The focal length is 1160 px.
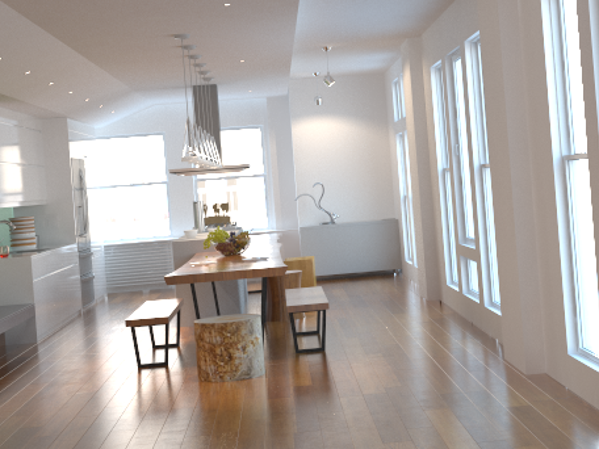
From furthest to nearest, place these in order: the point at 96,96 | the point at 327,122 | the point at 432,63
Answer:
the point at 327,122 > the point at 96,96 > the point at 432,63

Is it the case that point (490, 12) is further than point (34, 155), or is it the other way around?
point (34, 155)

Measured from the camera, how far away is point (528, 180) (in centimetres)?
716

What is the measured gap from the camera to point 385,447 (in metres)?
5.64

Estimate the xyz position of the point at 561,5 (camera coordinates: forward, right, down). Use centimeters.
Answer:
(647, 149, -124)

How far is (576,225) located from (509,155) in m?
0.87

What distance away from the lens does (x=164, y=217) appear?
16.4m

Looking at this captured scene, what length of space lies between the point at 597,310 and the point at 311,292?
3916mm

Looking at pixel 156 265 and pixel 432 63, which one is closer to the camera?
pixel 432 63

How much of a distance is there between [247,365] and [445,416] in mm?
2132

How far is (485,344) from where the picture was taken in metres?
8.60

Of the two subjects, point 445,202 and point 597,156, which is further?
point 445,202

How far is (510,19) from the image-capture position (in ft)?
23.4

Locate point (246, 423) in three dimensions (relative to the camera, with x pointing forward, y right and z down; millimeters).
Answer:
(6524, -287, 1094)

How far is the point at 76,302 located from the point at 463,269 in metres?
5.05

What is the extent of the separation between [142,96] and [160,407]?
312 inches

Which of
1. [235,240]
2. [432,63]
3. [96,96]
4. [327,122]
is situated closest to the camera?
[235,240]

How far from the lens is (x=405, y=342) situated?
29.9ft

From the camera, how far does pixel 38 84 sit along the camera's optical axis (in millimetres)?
10607

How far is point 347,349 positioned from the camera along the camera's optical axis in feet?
29.4

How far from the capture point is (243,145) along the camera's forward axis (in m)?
16.4

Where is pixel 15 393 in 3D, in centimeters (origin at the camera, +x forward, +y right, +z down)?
(832, -195, 116)

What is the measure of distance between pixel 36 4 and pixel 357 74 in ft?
28.2
